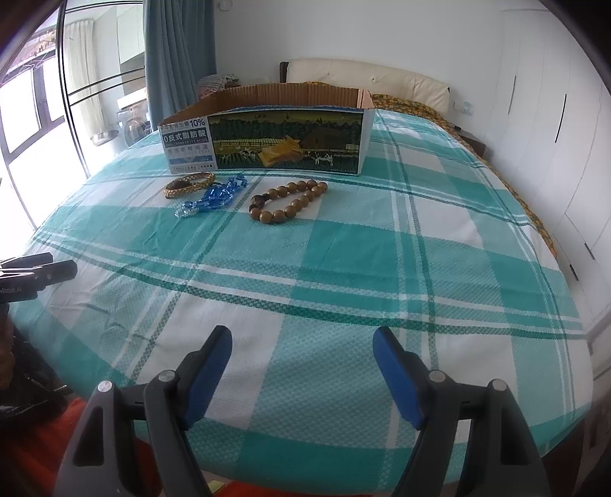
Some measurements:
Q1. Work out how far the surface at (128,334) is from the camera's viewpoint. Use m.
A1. about 0.13 m

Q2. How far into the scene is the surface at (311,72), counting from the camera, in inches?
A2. about 67 in

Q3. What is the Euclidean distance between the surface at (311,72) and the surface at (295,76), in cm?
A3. about 17 cm

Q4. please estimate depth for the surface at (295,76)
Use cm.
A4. about 175 cm

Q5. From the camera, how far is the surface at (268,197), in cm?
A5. about 22 cm

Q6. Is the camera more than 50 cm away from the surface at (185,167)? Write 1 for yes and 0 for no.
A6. 0

